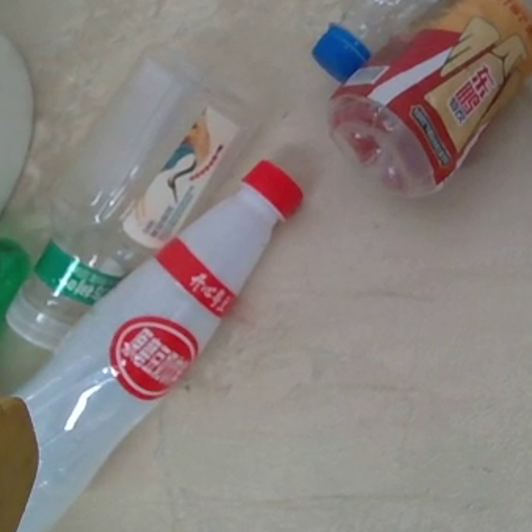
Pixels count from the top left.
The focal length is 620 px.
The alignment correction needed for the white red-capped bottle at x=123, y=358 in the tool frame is 9.8 cm left and 11.3 cm down.
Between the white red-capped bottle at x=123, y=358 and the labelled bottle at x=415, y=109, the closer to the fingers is the labelled bottle.
